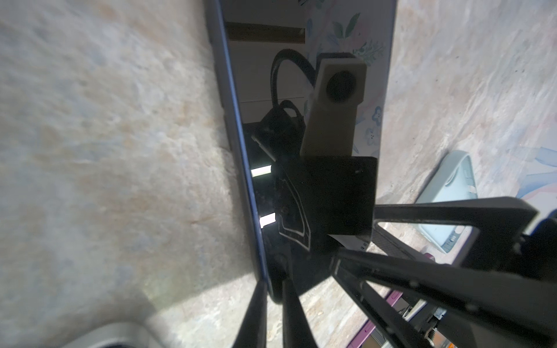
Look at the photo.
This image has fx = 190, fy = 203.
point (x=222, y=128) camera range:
7 cm
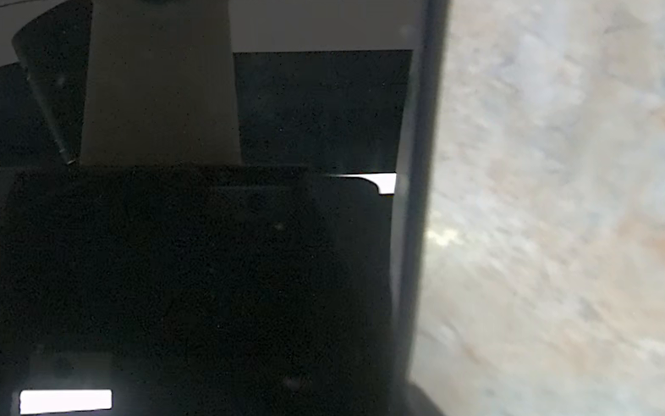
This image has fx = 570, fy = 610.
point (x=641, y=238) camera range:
11 cm
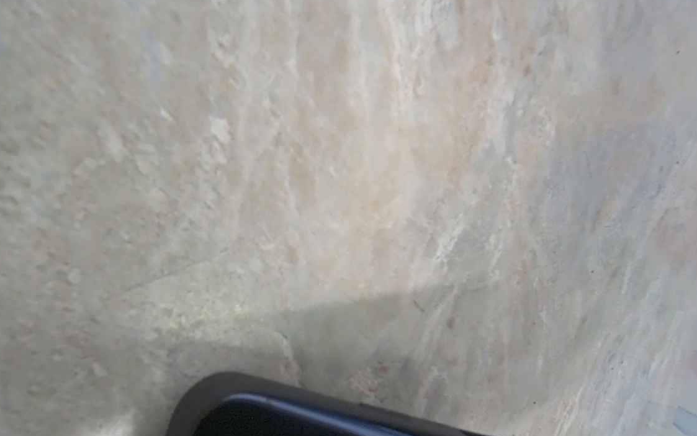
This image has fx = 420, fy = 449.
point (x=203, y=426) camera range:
8 cm
